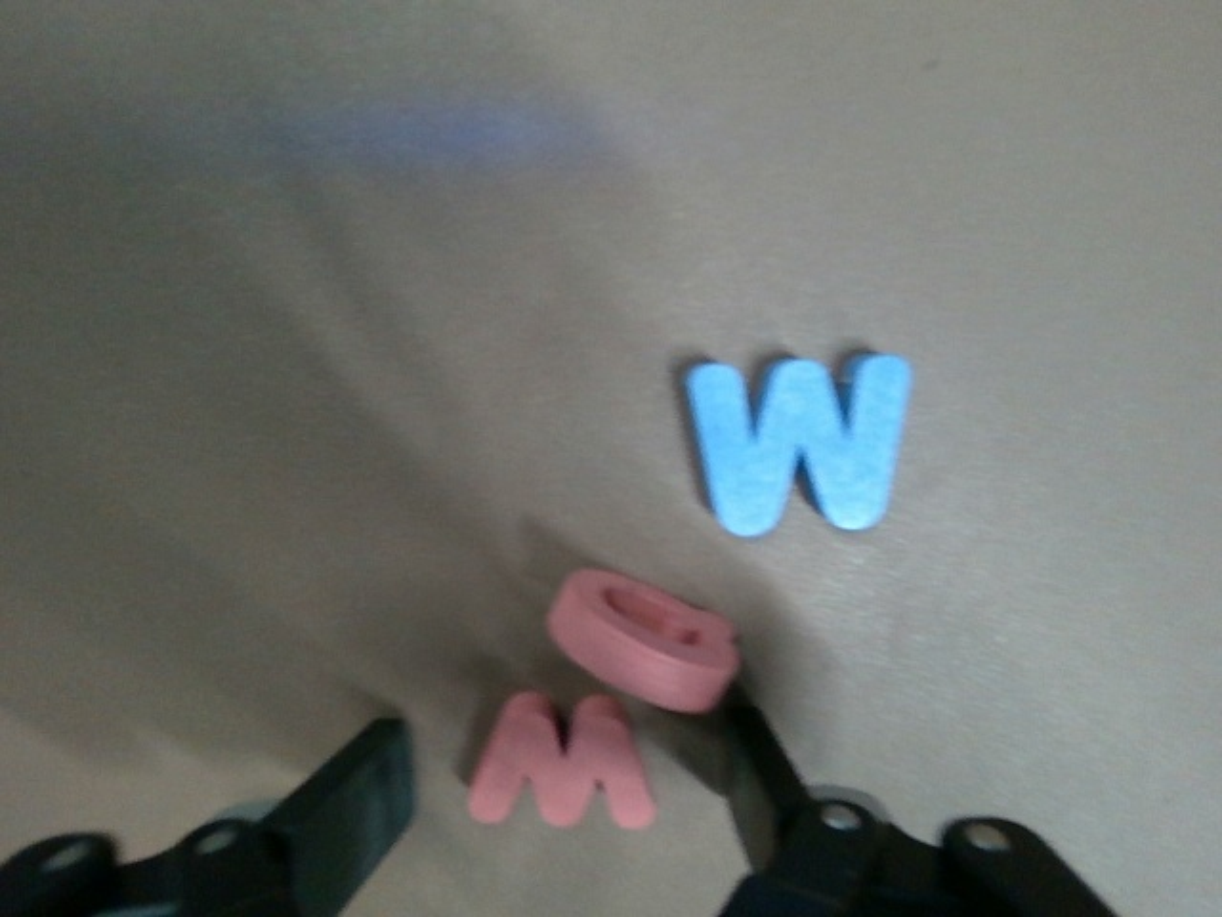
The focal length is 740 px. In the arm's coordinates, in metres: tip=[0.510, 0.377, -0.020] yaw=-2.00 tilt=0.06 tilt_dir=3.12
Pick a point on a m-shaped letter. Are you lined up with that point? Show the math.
M-shaped letter: at (558, 759)
Going straight down, the gripper lands at: (566, 730)
Gap right in the picture ≈ -0.001 m
Gap up in the picture ≈ 0.007 m, after correcting for the viewing angle (in raw pixels, the point is below the landing spot)
Picture right, in the arm's axes = (cos(yaw), sin(yaw)) = (cos(-2.00), sin(-2.00)) = (-0.416, -0.909)
Picture up, in the arm's axes = (-sin(yaw), cos(yaw)) = (0.909, -0.416)
Move = gap right · picture right + gap up · picture up = -0.001 · (-0.416, -0.909) + 0.007 · (0.909, -0.416) = (0.007, -0.002) m
New position = tip + move = (0.510, 0.377) + (0.007, -0.002) = (0.517, 0.375) m
Distance to move = √(0.007² + (-0.002)²) = 0.007 m
Lined up (within 0.02 m)? 0.007 < 0.02, so yes
